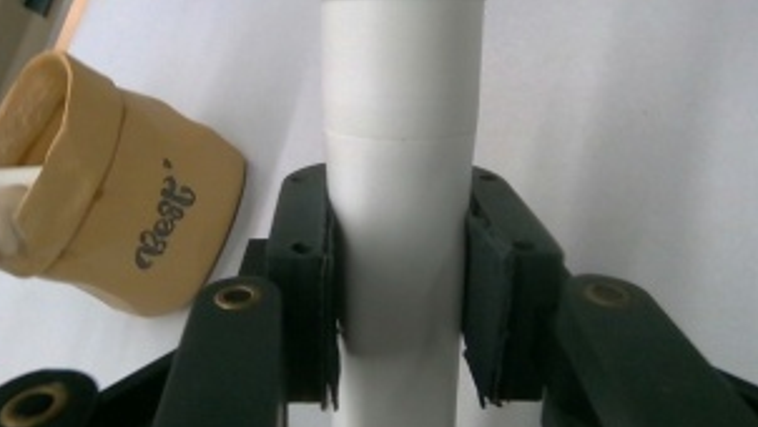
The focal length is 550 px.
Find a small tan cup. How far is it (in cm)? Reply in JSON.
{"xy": [126, 212], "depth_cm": 18.2}
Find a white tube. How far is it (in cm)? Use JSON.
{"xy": [402, 23], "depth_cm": 6.9}
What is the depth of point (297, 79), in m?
0.23
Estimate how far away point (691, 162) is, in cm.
12.5
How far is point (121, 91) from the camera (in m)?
0.19
